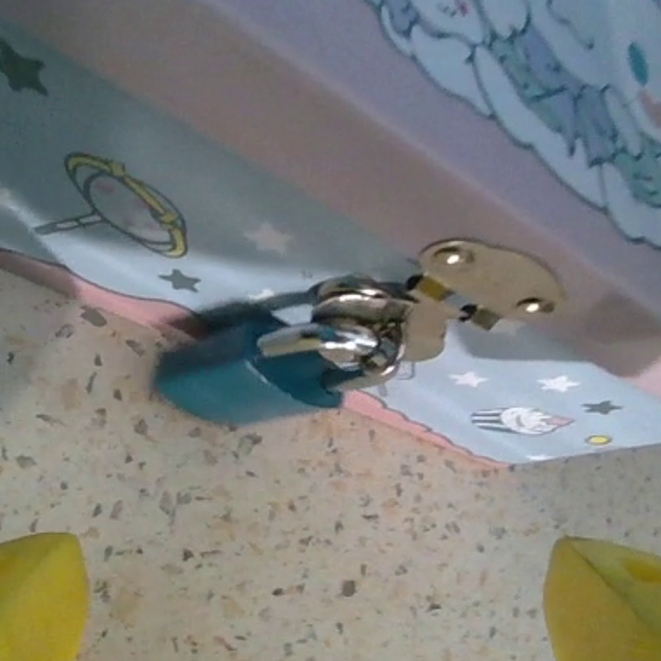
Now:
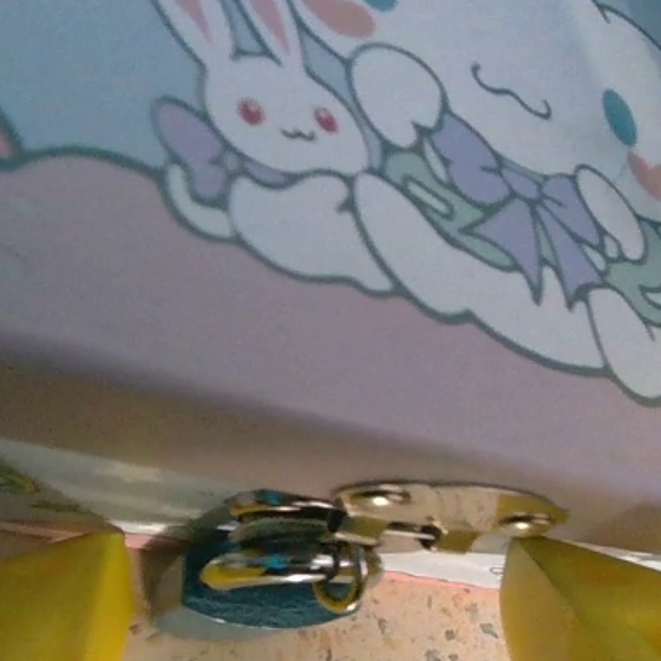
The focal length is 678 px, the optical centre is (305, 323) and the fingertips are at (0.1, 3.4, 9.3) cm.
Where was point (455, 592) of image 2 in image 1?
[406, 438]
